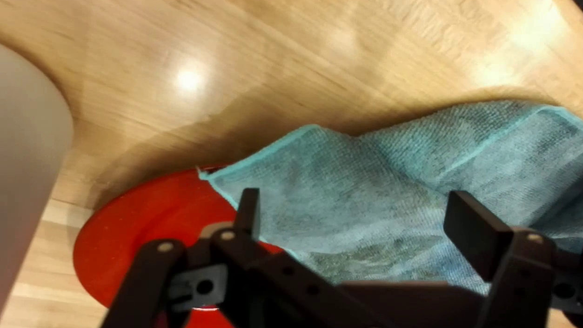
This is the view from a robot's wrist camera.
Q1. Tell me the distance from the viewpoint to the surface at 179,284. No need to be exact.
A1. 4in

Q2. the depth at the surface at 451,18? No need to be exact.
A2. 7in

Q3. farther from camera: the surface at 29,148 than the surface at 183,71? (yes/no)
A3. No

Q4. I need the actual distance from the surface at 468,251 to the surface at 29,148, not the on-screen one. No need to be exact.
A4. 7in

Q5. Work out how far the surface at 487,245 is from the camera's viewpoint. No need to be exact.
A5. 5in

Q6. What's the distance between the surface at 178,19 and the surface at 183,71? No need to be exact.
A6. 1in

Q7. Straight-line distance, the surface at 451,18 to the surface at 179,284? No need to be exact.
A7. 7in

